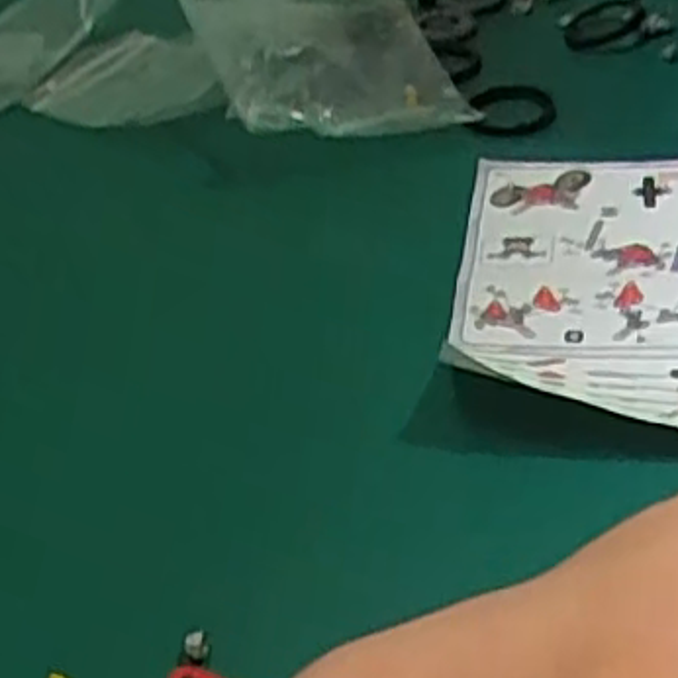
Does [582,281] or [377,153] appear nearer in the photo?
[582,281]

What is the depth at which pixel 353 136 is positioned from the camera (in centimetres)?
47.2

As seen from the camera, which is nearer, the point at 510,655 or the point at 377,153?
the point at 510,655

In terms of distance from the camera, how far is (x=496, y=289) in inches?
15.29

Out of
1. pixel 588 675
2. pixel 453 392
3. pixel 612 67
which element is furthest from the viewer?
pixel 612 67

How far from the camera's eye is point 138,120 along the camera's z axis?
20.27 inches

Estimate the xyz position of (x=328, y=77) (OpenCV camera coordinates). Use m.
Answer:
(-0.004, -0.107, 0.478)

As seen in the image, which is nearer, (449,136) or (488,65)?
(449,136)

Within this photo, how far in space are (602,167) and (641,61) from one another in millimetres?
100

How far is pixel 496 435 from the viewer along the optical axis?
0.328 m

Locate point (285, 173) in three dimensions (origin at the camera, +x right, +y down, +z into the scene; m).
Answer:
(-0.021, -0.066, 0.469)

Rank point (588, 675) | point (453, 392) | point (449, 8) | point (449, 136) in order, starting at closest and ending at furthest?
point (588, 675), point (453, 392), point (449, 136), point (449, 8)

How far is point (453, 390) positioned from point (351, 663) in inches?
7.00

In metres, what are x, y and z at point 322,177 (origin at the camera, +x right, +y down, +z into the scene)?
(-0.006, -0.065, 0.467)

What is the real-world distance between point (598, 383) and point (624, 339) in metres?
0.026

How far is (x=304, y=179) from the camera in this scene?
46.7 centimetres

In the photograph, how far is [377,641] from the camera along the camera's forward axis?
165 mm

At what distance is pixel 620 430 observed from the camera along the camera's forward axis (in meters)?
0.314

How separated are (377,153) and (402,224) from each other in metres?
0.042

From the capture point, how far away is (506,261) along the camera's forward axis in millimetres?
405

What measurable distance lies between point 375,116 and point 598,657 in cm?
35.7

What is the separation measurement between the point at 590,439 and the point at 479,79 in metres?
0.250

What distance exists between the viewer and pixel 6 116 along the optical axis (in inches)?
21.39
